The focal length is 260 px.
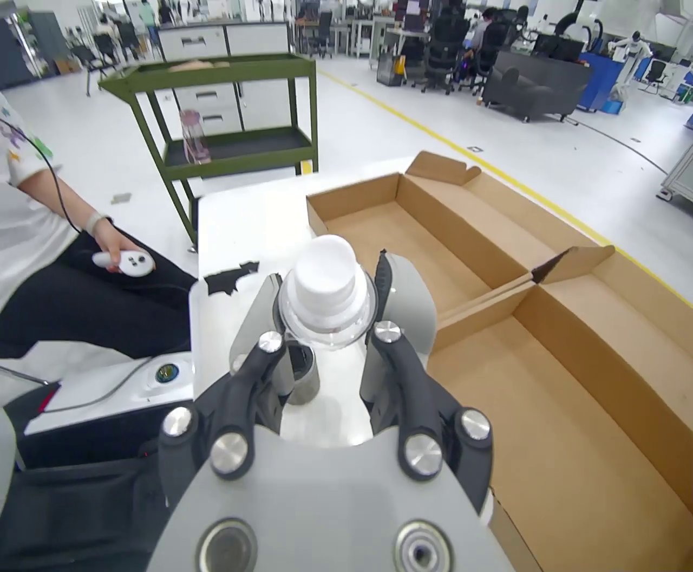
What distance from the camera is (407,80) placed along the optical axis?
380.7 centimetres

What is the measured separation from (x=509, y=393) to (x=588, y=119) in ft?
14.33

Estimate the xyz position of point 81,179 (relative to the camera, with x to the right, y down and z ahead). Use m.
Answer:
(-1.993, -0.739, 1.925)

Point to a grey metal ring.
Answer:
(300, 376)

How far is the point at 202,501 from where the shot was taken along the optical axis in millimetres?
49

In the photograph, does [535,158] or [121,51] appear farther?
[121,51]

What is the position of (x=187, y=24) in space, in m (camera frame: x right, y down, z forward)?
(-0.761, -1.277, 1.234)

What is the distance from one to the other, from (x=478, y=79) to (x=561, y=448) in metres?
5.11

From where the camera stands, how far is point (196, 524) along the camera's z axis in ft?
0.15

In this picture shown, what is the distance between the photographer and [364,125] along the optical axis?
258.7cm

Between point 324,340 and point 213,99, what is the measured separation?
208.6 centimetres

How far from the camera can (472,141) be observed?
229.2cm

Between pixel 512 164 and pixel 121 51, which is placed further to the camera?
pixel 121 51

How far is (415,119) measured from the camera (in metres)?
2.70

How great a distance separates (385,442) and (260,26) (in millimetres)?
1882

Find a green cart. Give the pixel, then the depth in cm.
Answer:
[216, 108], 167.2 cm

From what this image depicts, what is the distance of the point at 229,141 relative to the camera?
4.139 ft

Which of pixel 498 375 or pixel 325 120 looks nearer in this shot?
pixel 498 375

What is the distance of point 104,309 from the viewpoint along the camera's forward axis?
573 millimetres
